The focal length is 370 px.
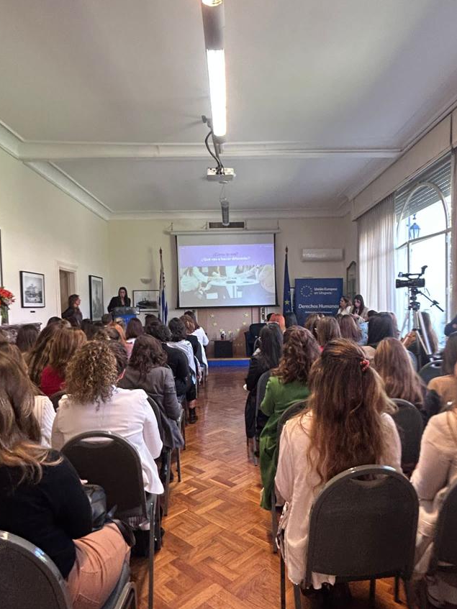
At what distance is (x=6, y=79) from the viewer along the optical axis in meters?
3.83

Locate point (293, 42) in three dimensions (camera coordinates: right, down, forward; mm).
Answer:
(567, -2229, 3322)

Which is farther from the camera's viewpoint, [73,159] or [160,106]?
[73,159]

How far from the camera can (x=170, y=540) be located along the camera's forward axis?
2.19m

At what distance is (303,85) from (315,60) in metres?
0.40

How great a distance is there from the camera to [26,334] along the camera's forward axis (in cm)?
334

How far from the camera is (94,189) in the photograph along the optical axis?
24.6ft

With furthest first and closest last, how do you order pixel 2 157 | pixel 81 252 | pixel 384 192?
1. pixel 81 252
2. pixel 384 192
3. pixel 2 157

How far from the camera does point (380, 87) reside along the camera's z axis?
4.06m

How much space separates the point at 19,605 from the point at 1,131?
5.41 meters

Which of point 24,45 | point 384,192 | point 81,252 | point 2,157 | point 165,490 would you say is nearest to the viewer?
point 165,490

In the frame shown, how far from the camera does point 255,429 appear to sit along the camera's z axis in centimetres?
294

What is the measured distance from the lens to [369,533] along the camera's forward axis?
117 cm

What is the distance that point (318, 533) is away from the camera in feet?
3.78

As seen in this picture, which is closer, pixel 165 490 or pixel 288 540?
pixel 288 540

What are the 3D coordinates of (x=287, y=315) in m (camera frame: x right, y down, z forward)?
(1.19, 0.23, 7.39)

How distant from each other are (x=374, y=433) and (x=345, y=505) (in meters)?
0.25

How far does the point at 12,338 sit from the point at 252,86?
3852mm

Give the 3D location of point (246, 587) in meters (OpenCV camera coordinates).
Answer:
(0.09, 1.43, 1.78)

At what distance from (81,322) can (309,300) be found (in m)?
5.64

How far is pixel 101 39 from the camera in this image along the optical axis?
3259mm

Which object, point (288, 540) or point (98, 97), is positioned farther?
point (98, 97)

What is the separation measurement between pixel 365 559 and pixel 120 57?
13.4 feet
